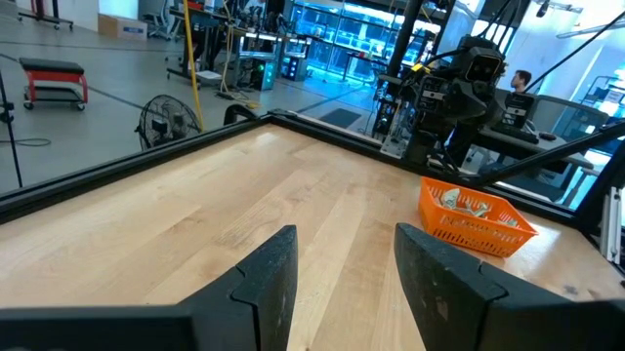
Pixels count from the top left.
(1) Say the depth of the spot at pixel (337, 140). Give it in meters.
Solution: 0.756 meters.
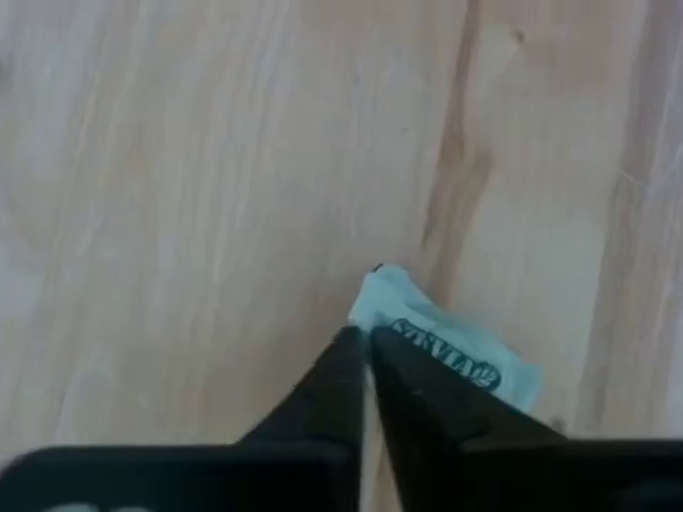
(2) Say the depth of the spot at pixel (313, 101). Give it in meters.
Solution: 0.120 meters.
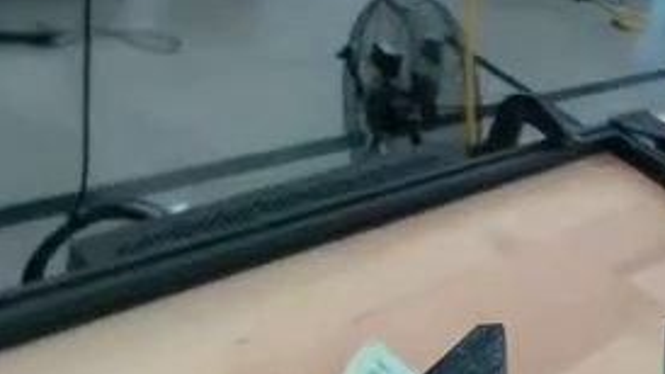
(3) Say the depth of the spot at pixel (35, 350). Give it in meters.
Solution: 0.404 meters.
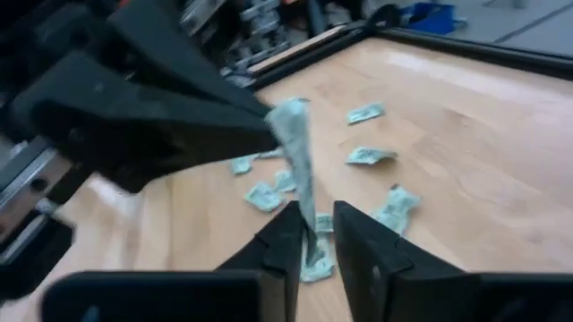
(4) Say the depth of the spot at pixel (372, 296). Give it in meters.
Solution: 0.069 meters.
